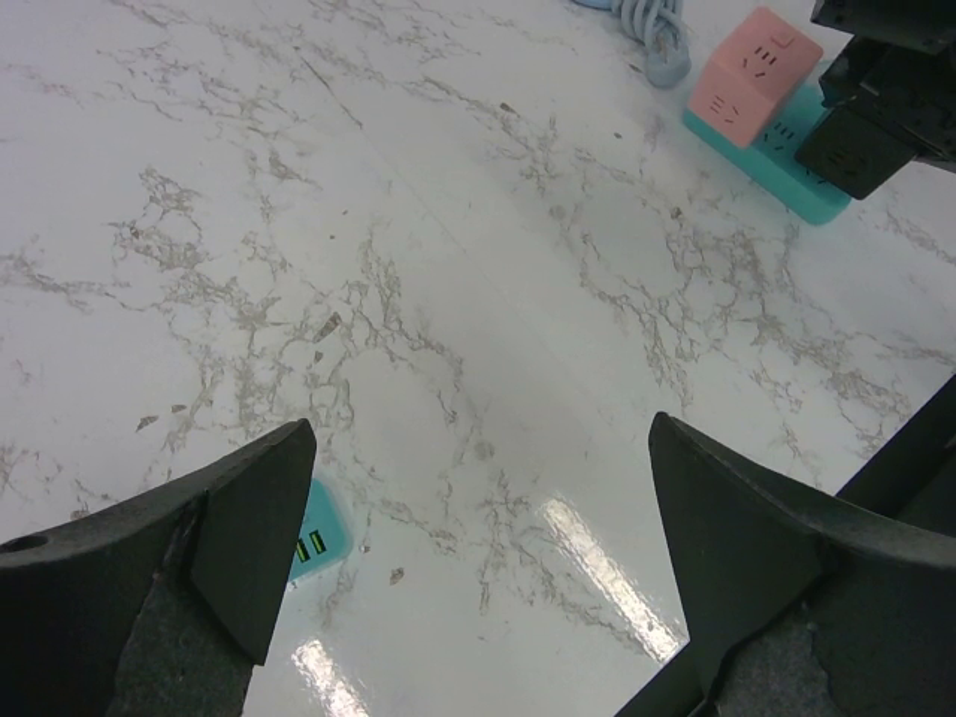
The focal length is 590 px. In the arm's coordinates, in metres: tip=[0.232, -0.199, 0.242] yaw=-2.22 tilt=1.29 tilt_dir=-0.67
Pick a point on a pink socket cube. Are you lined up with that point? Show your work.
Pink socket cube: pixel (765, 60)
Spot straight below the gripper: (450, 538)
Error right in the image: about 0.212 m
Error up in the image: about 0.315 m
Image right, in the arm's axes = (cos(yaw), sin(yaw)) = (cos(-2.22), sin(-2.22)) = (-0.605, -0.797)
Image up, in the arm's axes = (-sin(yaw), cos(yaw)) = (0.797, -0.605)
Move = error right * image right + error up * image up = 0.212 * (-0.605, -0.797) + 0.315 * (0.797, -0.605) = (0.123, -0.360) m
Target = tip + move = (0.232, -0.199) + (0.123, -0.360) = (0.355, -0.559) m
Distance to move = sqrt(0.123^2 + (-0.360)^2) = 0.380 m
Lined up (within 0.02 m)? 0.380 >= 0.02, so no
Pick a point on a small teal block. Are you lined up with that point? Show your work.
Small teal block: pixel (768, 163)
Spot straight below the gripper: (450, 538)
Error right in the image: about 0.245 m
Error up in the image: about 0.285 m
Image right, in the arm's axes = (cos(yaw), sin(yaw)) = (cos(-2.22), sin(-2.22)) = (-0.605, -0.797)
Image up, in the arm's axes = (-sin(yaw), cos(yaw)) = (0.797, -0.605)
Move = error right * image right + error up * image up = 0.245 * (-0.605, -0.797) + 0.285 * (0.797, -0.605) = (0.079, -0.368) m
Target = tip + move = (0.232, -0.199) + (0.079, -0.368) = (0.311, -0.567) m
Distance to move = sqrt(0.079^2 + (-0.368)^2) = 0.376 m
Lined up (within 0.02 m)? 0.376 >= 0.02, so no
